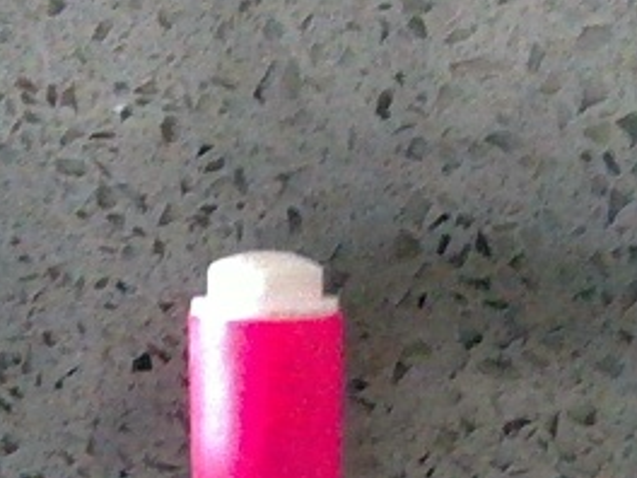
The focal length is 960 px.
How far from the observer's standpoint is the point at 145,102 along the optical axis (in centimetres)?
10.8

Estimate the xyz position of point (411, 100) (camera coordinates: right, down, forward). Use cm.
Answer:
(1.0, -1.5, 10.5)

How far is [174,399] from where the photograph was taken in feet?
0.352

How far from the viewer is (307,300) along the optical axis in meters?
0.098

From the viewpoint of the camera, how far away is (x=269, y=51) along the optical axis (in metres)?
0.106

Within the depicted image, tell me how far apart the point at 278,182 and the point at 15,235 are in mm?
31

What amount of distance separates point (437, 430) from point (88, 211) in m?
0.046

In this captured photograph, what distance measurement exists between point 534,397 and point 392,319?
0.018 m

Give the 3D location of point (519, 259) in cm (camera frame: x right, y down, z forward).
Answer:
(2.2, 0.2, 10.4)

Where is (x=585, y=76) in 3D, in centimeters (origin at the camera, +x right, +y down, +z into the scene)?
(2.8, -1.7, 10.3)

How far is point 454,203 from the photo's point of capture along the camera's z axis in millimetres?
104

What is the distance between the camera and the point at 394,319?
105 millimetres

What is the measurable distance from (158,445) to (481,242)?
0.043 m

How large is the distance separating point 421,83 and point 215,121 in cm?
2.3

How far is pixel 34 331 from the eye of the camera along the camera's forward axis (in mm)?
109

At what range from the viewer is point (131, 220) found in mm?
108

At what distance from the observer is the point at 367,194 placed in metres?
0.105

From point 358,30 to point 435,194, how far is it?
0.77 inches
